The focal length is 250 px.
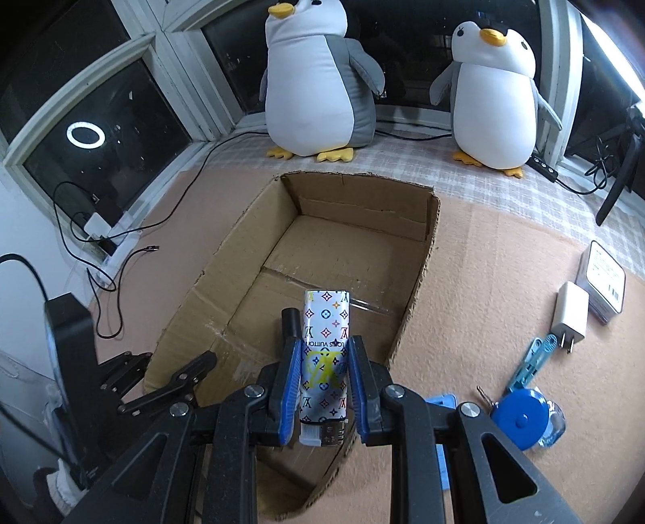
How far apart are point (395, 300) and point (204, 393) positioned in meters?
0.199

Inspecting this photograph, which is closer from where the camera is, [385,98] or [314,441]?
[314,441]

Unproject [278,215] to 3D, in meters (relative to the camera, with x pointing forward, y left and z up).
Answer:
(0.262, 0.049, 0.070)

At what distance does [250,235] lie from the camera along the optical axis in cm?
23.8

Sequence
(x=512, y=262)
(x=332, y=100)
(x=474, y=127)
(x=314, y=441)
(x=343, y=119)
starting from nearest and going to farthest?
(x=314, y=441) < (x=512, y=262) < (x=474, y=127) < (x=332, y=100) < (x=343, y=119)

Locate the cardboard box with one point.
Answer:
[415,282]

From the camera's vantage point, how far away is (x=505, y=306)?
0.178 m

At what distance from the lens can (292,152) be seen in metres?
0.360

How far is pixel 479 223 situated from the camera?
22.4 centimetres

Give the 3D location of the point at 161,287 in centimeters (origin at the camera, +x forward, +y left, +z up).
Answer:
(30.4, 23.4, -1.2)

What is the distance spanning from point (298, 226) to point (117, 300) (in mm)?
356

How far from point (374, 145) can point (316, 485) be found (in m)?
0.422

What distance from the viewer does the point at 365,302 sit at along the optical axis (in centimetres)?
20.9

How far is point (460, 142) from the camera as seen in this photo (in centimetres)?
25.7

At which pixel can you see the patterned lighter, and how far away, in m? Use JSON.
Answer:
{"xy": [325, 355], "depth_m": 0.111}

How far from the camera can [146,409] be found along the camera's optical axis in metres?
0.129

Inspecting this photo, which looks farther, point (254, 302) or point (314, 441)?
point (254, 302)

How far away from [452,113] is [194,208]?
427 mm

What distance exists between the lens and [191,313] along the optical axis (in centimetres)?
20.0
